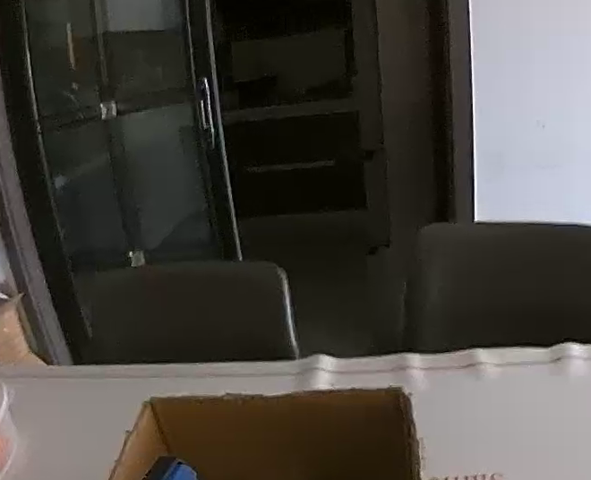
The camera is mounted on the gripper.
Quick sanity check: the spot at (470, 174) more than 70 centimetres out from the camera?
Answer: yes
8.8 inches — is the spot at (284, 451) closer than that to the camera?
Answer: no
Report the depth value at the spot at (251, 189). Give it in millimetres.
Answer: 3607 millimetres
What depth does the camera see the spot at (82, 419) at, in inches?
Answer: 28.2 inches
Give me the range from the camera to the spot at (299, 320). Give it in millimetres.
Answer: 2375 millimetres
